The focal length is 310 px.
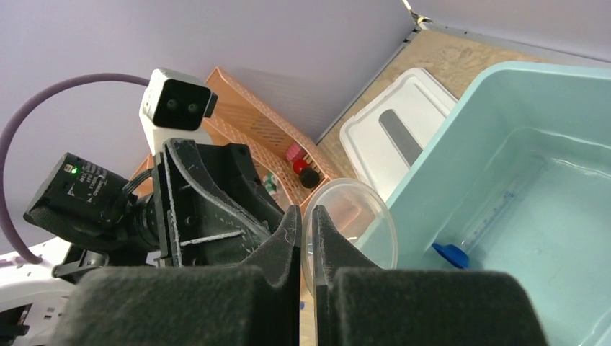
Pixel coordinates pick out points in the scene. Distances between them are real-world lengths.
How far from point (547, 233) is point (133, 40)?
2.298 feet

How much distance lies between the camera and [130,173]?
679 millimetres

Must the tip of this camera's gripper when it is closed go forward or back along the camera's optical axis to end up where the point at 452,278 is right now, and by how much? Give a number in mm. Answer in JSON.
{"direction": "back", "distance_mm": 116}

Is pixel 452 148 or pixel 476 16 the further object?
pixel 476 16

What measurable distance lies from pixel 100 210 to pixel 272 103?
51.1cm

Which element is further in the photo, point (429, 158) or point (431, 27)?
point (431, 27)

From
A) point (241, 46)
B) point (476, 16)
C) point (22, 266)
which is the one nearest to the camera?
point (22, 266)

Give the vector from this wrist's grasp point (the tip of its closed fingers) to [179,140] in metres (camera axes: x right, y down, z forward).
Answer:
(-0.097, -0.044, 0.083)

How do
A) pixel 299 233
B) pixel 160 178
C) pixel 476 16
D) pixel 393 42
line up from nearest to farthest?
pixel 299 233
pixel 160 178
pixel 476 16
pixel 393 42

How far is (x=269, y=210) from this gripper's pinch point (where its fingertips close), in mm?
78

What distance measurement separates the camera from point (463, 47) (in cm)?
57.6

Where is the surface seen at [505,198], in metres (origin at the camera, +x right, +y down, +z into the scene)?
(0.253, 0.026, 0.405)

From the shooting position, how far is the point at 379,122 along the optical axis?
0.614 meters

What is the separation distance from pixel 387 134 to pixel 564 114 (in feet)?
0.939

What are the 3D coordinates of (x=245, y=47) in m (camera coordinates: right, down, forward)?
(-0.134, -0.264, 0.632)

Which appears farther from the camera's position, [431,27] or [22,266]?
[431,27]

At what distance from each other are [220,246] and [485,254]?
0.338 metres

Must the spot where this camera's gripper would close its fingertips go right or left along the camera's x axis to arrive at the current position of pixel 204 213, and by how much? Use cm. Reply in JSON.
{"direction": "left", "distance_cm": 7.3}

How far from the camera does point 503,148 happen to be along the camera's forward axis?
0.402 metres

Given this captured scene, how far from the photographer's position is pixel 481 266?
389mm

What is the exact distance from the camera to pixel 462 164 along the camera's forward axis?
1.231ft

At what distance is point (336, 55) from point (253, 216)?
0.594 meters

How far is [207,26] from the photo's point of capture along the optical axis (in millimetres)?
588

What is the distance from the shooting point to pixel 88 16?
51.8 centimetres

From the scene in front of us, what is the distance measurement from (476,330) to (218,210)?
19.7 cm

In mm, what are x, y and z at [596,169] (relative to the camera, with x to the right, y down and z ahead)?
(326, -11, 354)

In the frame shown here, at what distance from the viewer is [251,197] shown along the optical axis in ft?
0.761
